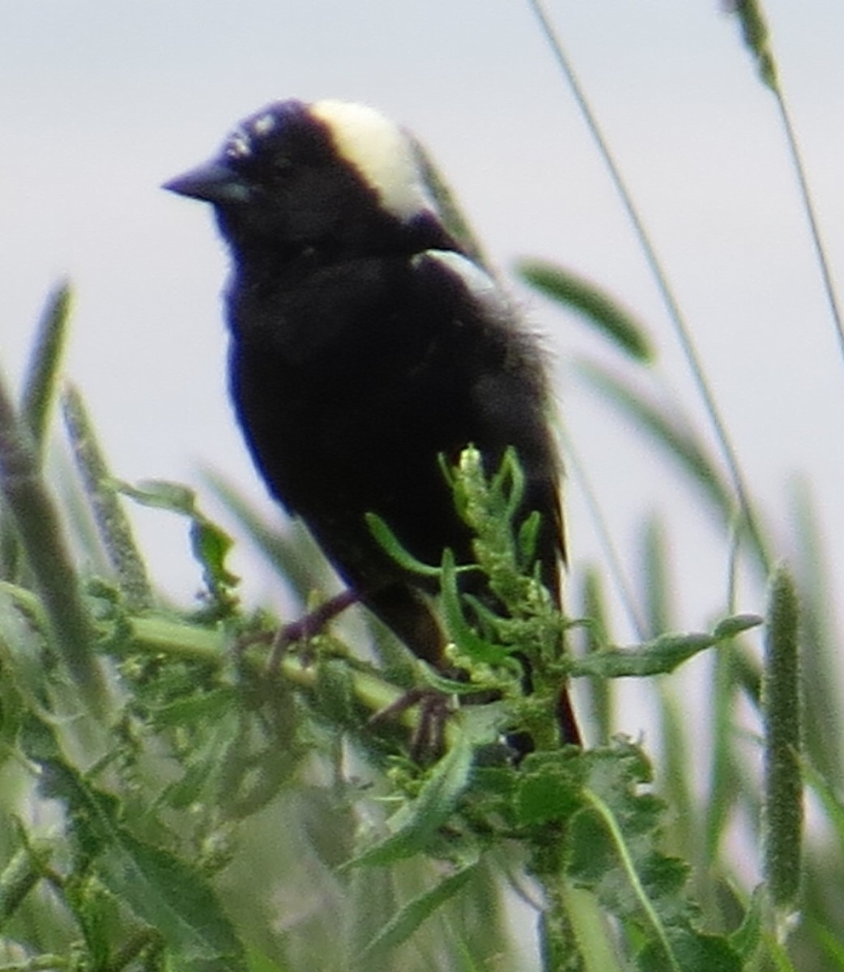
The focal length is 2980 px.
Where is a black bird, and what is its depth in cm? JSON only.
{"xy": [368, 353], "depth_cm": 60.9}
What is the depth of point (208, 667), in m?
0.380
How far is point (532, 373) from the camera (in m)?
0.622
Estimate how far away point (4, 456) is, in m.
0.315
